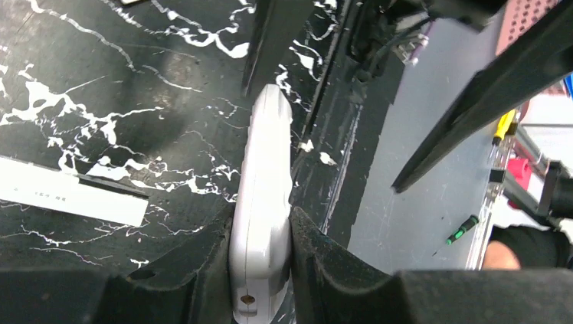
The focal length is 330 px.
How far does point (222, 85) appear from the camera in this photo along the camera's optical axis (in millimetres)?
315

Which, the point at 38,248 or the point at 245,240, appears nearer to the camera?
the point at 245,240

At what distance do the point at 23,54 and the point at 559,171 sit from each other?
1.10m

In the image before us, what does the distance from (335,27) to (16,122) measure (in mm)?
333

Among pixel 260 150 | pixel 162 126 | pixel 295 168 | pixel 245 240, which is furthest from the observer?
pixel 295 168

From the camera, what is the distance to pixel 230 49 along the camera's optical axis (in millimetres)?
317

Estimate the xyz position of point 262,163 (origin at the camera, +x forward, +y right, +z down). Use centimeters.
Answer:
(13.7, -1.0, 0.1)

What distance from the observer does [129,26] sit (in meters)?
0.26

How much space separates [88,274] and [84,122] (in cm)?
25.4

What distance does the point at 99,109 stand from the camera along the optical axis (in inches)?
9.83

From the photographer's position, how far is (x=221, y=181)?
1.053 feet

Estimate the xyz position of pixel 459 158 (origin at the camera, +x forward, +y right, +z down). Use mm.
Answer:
(626, 317, -7)

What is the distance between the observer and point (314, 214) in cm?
40.5

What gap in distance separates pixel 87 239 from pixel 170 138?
10.5 centimetres

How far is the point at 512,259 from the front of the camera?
0.74 m

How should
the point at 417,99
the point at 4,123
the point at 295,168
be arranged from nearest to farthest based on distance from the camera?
the point at 4,123
the point at 295,168
the point at 417,99

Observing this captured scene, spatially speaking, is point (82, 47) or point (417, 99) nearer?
point (82, 47)

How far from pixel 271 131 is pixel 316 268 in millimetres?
91

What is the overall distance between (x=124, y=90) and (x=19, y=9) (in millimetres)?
82

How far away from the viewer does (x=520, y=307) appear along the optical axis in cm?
3.2

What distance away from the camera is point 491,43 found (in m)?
0.67

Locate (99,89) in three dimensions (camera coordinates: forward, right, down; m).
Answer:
(0.249, -0.145, -0.056)

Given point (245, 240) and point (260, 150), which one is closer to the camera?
point (245, 240)
